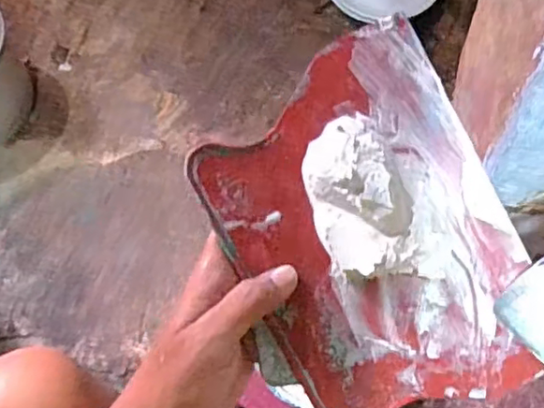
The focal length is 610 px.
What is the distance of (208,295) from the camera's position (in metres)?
0.310

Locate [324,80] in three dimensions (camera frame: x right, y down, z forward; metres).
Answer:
(0.029, -0.064, 0.323)

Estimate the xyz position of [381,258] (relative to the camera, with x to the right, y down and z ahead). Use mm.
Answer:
(55, 28, 295)

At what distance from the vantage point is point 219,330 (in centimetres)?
29.2

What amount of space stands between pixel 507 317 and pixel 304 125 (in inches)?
5.94

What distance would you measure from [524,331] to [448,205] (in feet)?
0.263

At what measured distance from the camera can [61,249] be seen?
36.95 inches

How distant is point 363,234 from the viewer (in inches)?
11.90

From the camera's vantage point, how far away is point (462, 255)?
0.320 m

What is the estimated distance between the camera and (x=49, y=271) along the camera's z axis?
3.034 ft

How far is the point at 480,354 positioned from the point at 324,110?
0.158 m

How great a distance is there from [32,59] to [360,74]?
3.115ft

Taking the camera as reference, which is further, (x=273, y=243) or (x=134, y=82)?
(x=134, y=82)

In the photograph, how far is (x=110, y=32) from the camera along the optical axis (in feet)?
3.864

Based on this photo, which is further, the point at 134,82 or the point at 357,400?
the point at 134,82

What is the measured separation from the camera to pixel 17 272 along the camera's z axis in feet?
3.042

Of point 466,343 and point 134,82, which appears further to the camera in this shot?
point 134,82

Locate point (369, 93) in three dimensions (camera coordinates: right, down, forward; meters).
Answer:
(0.053, -0.058, 0.325)

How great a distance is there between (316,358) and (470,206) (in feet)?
0.387

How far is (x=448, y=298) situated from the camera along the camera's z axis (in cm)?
31.8

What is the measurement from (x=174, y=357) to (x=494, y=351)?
17.1 centimetres
